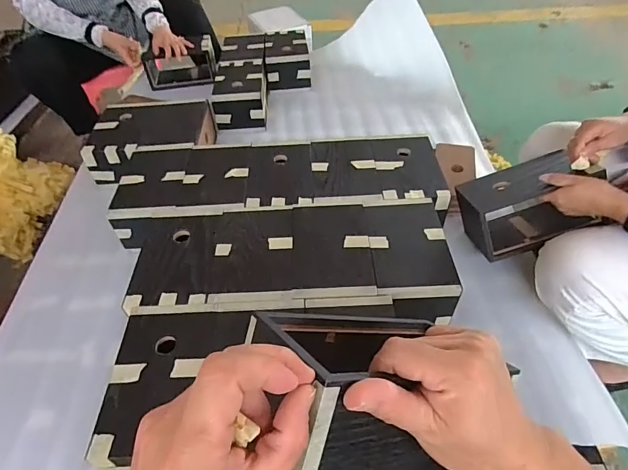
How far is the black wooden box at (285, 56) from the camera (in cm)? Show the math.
Opposite edges: (288, 31), (288, 89)
True size ≈ 19.4 cm
Apparent size = 89 - 31 = 58 px
Focal length ≈ 410 px
Distance from the camera = focal length * true size / apparent size = 410 * 19.4 / 58 = 137.1 cm
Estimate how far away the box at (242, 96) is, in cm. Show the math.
Opposite edges: (243, 63), (243, 129)
True size ≈ 19.5 cm
Apparent size = 129 - 63 = 66 px
Distance from the camera = focal length * true size / apparent size = 410 * 19.5 / 66 = 121.1 cm
